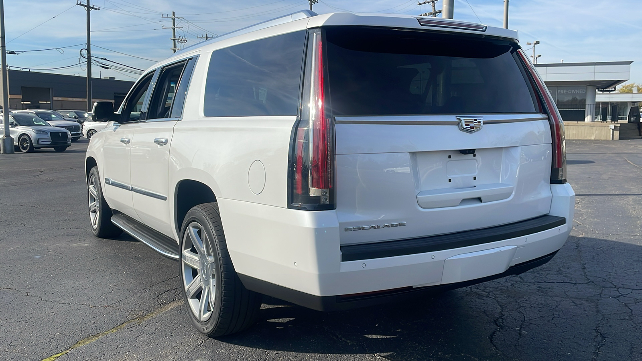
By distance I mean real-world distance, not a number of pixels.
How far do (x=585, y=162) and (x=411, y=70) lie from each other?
15131 mm

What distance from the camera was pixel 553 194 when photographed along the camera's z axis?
3.55 meters

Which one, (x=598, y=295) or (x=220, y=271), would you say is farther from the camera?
(x=598, y=295)

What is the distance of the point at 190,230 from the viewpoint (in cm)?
363

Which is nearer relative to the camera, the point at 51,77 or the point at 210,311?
the point at 210,311

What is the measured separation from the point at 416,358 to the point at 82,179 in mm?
11170

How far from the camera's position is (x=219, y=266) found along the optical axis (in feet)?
10.6

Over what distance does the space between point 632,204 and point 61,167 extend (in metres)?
14.5

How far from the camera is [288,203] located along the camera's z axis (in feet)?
9.00

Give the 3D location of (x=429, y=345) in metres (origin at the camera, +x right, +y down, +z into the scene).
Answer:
(0.70, 1.06, 3.41)

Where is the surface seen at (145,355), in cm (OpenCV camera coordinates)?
(-109, 108, 328)

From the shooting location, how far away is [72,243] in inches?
241

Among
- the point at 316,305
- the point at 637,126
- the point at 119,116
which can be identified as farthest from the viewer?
the point at 637,126

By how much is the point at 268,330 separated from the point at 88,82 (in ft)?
144

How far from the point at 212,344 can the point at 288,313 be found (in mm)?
679

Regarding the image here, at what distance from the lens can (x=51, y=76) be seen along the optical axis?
198 feet

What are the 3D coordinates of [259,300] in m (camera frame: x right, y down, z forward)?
(-0.39, 0.77, 3.37)

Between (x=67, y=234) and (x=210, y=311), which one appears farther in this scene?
(x=67, y=234)

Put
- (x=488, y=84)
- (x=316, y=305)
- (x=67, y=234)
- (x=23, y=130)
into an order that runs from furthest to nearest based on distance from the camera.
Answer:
(x=23, y=130) > (x=67, y=234) > (x=488, y=84) > (x=316, y=305)

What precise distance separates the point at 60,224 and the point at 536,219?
20.5ft

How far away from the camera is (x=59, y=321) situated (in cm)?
383

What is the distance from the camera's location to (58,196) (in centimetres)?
970

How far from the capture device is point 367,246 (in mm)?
2773
